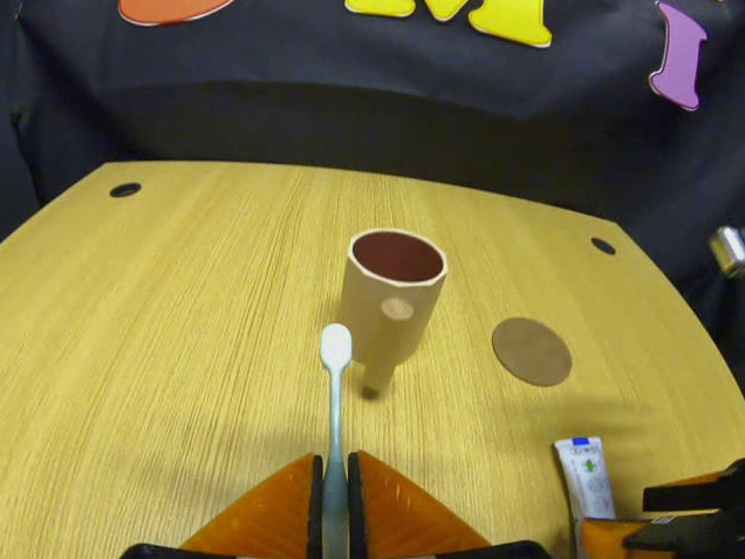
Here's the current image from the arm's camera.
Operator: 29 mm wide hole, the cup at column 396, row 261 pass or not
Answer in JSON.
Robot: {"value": false}
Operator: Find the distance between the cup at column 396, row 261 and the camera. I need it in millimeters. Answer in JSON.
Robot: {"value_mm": 290}
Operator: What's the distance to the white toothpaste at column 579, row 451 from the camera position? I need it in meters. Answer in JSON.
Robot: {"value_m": 0.231}
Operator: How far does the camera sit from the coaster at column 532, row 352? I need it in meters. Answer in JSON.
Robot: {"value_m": 0.318}
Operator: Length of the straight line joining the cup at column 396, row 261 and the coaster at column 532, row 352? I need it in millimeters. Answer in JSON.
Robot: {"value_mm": 165}
